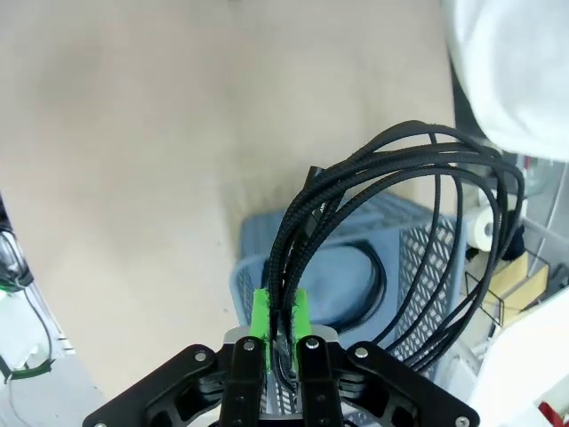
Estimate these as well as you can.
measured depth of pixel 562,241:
128.8 cm
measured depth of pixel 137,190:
33.3 cm
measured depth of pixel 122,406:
7.3 cm
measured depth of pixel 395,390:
8.3 cm
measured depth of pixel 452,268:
29.4 cm
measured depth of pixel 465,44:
29.4 cm
